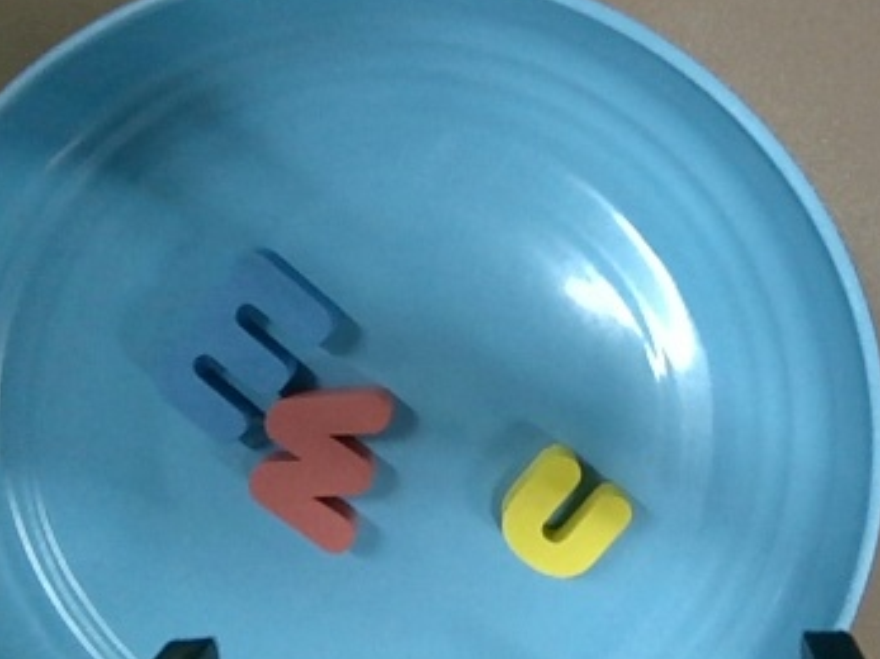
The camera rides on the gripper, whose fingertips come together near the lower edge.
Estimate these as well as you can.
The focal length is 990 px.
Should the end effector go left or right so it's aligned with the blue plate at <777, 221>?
Pretty sure it's right.
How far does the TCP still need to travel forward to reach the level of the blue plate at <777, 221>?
About 4cm, forward only.
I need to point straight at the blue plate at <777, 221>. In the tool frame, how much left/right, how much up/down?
The gripper should go 5cm right and 7cm up.
